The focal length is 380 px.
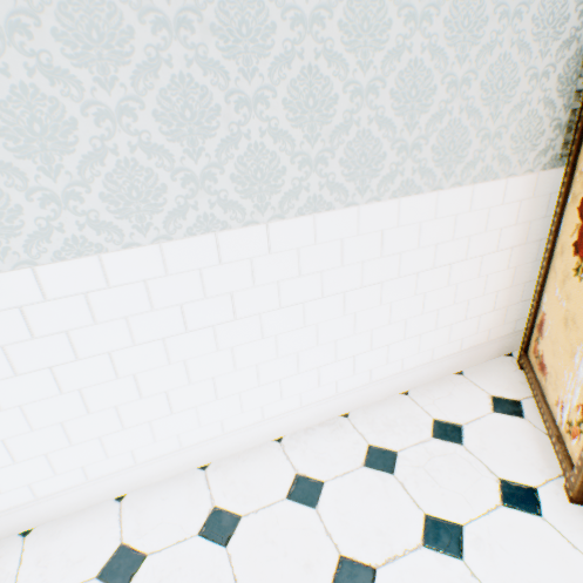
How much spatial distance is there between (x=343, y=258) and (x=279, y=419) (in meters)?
0.91

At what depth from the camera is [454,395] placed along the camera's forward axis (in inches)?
88.5

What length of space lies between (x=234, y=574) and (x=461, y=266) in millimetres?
1811

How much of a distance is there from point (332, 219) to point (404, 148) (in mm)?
434

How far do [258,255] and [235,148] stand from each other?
427 millimetres

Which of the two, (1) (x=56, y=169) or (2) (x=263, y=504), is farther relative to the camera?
(2) (x=263, y=504)

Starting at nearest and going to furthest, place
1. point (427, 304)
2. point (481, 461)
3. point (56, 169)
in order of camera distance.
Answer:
point (56, 169) → point (481, 461) → point (427, 304)

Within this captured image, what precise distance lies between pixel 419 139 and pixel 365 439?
4.85ft

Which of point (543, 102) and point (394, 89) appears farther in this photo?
point (543, 102)

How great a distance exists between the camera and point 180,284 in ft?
4.86

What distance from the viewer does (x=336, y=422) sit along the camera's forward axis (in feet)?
6.88

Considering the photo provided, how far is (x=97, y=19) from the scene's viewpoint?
3.55 ft

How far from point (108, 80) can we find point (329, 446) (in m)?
1.84

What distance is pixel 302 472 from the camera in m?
1.82

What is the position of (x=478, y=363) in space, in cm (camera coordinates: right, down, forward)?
(118, 46, 249)

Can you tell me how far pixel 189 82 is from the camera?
4.07 feet

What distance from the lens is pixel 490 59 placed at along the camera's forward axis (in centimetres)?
170

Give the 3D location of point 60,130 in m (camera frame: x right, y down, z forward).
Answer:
(-0.72, -0.50, 1.14)

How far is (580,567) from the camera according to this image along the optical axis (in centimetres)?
142

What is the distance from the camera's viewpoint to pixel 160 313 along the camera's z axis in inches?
58.7

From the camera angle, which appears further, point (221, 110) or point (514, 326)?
point (514, 326)

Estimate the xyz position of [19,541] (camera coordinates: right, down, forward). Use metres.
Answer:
(-1.21, 1.11, 1.55)

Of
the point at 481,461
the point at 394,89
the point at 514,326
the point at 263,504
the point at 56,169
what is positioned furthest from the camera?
the point at 514,326
